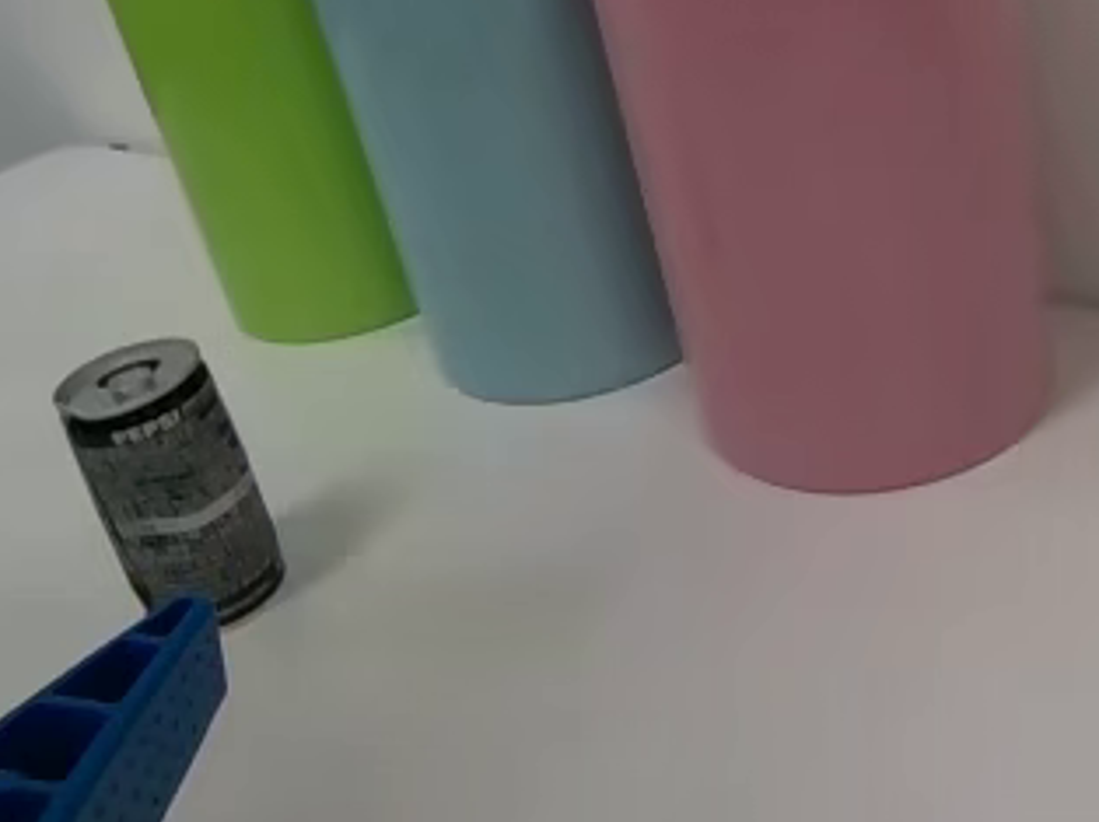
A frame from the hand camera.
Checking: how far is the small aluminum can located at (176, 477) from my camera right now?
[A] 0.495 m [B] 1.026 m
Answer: A
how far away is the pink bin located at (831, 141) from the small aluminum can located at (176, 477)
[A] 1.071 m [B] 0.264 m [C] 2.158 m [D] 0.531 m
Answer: B
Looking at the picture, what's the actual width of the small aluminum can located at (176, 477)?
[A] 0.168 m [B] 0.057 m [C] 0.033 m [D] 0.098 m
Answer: B
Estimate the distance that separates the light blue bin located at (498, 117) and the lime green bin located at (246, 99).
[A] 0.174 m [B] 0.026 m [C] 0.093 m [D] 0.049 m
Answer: A
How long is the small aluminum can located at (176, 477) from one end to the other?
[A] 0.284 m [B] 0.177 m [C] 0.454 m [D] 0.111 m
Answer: D
